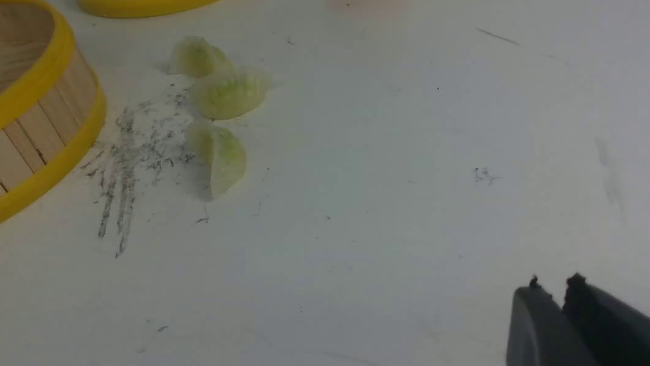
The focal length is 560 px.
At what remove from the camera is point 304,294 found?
275 millimetres

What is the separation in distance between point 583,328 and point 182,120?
1.149 feet

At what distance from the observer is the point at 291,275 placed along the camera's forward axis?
0.28 metres

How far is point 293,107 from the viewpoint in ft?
1.29

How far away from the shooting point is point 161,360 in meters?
0.26

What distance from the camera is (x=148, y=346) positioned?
0.27 m

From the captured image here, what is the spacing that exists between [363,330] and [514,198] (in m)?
0.11

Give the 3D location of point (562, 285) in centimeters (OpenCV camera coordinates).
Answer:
(10.9, 4.7, 25.4)

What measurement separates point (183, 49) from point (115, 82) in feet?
0.21

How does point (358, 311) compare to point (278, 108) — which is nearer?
point (358, 311)

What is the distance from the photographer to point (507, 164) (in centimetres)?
31.6

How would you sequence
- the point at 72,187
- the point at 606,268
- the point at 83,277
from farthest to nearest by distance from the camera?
the point at 72,187 > the point at 83,277 > the point at 606,268

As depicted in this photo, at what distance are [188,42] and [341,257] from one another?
240 millimetres

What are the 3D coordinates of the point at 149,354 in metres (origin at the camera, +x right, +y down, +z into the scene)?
(-0.083, 0.081, 0.266)

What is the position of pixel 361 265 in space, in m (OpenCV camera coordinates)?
(0.019, 0.042, 0.282)

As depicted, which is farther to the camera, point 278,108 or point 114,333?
point 278,108

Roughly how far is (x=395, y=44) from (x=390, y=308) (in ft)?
0.78

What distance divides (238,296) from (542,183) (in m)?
0.17

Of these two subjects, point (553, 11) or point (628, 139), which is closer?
point (628, 139)

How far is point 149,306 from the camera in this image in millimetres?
287

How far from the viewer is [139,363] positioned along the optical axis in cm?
26.3

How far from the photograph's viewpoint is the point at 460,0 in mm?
461

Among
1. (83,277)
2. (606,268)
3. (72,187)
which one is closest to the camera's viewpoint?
(606,268)
